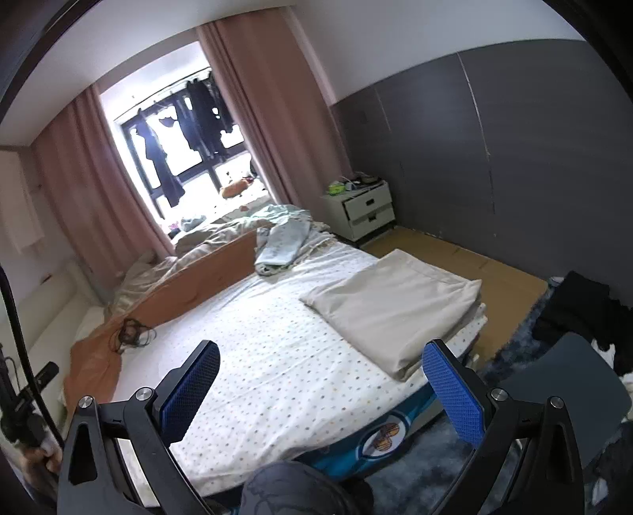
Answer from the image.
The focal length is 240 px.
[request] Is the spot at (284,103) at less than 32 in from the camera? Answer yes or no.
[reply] no
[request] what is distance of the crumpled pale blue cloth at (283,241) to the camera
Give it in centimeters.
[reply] 115.5 cm
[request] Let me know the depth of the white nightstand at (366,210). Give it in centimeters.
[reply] 174.1 cm
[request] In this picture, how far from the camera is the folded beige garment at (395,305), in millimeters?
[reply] 578 mm
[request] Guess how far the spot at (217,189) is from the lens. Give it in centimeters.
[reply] 252.5 cm
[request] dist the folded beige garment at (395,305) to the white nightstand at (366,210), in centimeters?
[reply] 129.2 cm
